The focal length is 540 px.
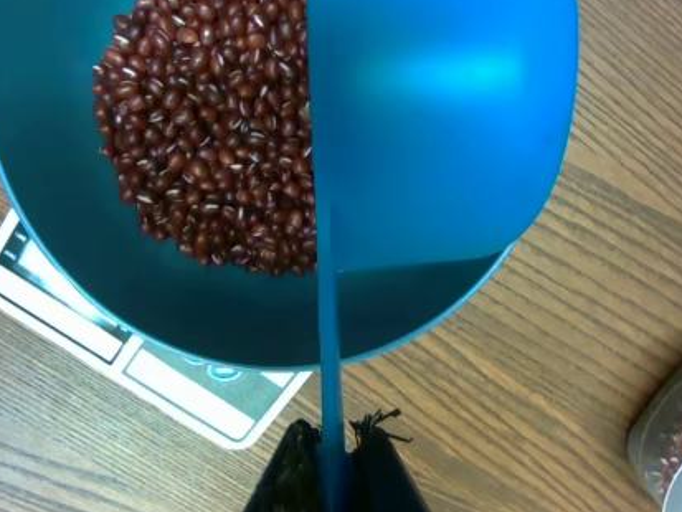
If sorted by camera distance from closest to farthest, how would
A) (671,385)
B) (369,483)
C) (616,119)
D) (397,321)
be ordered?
(369,483) → (397,321) → (616,119) → (671,385)

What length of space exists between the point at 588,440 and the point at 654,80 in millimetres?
194

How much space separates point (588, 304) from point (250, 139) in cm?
19.5

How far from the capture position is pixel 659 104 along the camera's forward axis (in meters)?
0.261

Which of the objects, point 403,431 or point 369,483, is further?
point 403,431

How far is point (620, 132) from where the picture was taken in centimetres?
26.3

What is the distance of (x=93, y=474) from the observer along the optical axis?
0.927 feet

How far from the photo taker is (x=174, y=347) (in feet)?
0.544

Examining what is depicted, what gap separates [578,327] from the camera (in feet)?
0.924

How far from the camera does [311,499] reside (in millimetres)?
65

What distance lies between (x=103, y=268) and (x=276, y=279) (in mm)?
66

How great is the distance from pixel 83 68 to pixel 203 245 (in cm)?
7.4

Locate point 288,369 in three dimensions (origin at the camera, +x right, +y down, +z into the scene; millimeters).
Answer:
(-17, 36, 169)

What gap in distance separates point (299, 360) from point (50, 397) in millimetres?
173

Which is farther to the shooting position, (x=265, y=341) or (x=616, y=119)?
(x=616, y=119)

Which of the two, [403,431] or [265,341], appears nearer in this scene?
[265,341]

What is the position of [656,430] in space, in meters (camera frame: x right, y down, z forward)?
(0.163, 0.090, 0.271)

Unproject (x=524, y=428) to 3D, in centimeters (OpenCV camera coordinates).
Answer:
(10.1, 9.5, 29.1)

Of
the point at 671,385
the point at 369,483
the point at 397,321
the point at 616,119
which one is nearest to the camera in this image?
the point at 369,483

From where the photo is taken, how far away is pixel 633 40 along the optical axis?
25.5 centimetres

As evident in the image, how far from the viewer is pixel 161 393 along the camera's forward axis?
10.24 inches

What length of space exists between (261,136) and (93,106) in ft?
0.199

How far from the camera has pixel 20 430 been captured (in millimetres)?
276
